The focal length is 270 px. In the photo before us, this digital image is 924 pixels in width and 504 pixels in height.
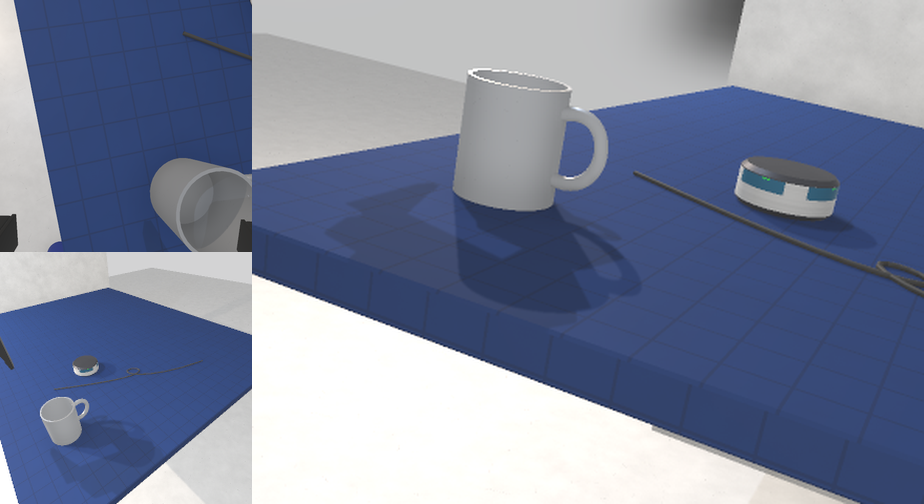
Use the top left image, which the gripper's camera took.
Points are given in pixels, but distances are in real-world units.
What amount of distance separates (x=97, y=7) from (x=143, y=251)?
0.876 ft

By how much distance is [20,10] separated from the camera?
0.927 feet

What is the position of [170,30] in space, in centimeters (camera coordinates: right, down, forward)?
(5.0, -10.6, 30.7)

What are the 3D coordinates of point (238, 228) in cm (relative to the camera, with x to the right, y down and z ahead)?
(10.0, 9.1, 24.4)

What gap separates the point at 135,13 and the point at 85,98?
10.9 centimetres

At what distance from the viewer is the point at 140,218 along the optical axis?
29.6 centimetres

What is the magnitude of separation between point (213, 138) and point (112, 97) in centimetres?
12.3

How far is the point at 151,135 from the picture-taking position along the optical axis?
300 millimetres

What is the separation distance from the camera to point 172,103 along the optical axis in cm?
30.5

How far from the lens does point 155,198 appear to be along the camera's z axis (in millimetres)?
275

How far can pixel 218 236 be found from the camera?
0.832 feet

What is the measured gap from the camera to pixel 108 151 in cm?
29.3

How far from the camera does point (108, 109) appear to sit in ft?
0.964

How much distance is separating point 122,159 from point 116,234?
0.080m

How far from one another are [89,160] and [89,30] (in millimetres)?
138

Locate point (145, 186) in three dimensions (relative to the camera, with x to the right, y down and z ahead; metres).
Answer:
(0.021, 0.066, 0.298)

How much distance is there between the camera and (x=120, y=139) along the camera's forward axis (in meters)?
0.295
